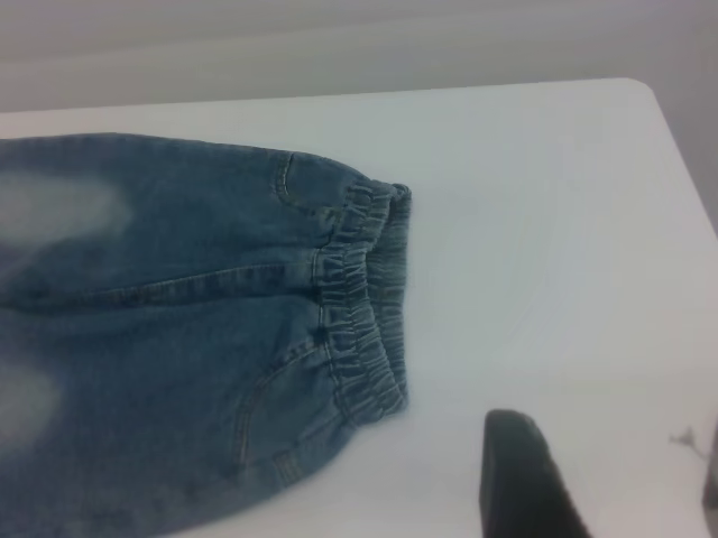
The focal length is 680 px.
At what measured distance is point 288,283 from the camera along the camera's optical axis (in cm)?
55.2

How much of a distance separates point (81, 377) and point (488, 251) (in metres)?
0.33

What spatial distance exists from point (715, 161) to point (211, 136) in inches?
22.23

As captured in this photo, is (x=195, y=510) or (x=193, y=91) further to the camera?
(x=193, y=91)

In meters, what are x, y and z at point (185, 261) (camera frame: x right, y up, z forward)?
(-0.140, 0.011, 0.575)

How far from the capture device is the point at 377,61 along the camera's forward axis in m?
0.77

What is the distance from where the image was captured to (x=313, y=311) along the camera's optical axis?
1.739ft

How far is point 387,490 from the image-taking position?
447 millimetres

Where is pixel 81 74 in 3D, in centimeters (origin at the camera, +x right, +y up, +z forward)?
(-30.8, 22.8, 78.4)

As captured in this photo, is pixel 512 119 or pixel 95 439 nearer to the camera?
pixel 95 439

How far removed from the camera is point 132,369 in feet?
1.68

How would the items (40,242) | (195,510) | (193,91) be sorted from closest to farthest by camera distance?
1. (195,510)
2. (40,242)
3. (193,91)

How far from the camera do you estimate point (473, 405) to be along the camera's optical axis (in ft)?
1.58

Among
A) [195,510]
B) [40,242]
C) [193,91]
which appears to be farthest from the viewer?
[193,91]

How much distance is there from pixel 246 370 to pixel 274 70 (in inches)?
16.02

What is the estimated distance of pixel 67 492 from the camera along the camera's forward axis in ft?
1.49

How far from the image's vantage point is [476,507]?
43.6 cm

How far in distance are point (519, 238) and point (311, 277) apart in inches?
7.02

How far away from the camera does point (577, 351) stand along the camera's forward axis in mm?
502

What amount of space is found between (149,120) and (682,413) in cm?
55.2

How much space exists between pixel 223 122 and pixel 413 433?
0.39 meters

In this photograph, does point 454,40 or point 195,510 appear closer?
point 195,510

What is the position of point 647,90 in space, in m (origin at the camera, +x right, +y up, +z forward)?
(0.292, 0.183, 0.682)
